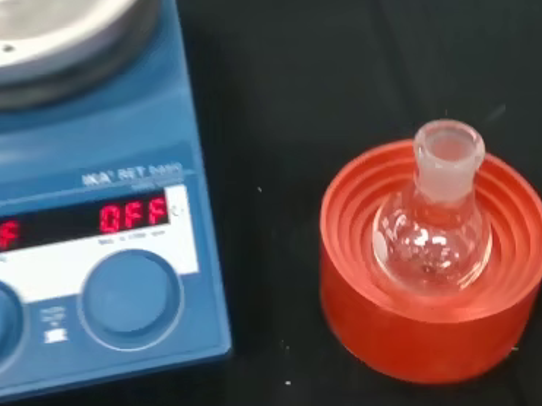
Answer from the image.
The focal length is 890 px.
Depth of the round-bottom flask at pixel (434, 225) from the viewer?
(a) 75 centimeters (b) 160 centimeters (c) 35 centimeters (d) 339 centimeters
(c)
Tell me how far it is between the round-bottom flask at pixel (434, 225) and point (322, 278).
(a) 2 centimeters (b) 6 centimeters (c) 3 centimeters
(b)
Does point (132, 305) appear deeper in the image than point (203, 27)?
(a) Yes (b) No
(b)
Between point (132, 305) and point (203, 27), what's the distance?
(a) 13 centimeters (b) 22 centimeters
(b)
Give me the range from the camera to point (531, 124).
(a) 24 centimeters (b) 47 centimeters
(b)
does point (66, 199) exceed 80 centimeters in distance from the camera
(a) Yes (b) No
(b)
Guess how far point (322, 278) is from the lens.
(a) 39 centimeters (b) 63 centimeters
(a)
